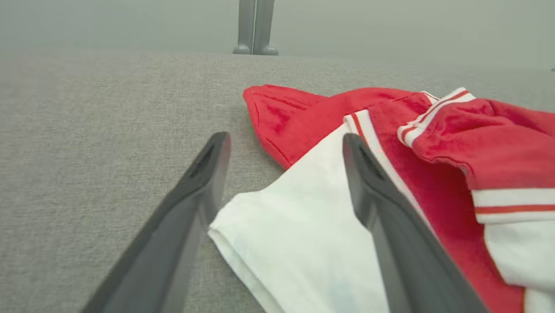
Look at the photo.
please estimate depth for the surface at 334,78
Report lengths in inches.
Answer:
Roughly 12 inches from the viewpoint.
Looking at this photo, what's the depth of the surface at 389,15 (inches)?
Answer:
Approximately 25 inches.
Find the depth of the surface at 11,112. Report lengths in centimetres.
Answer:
About 21 centimetres.
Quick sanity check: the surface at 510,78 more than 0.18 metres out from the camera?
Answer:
yep
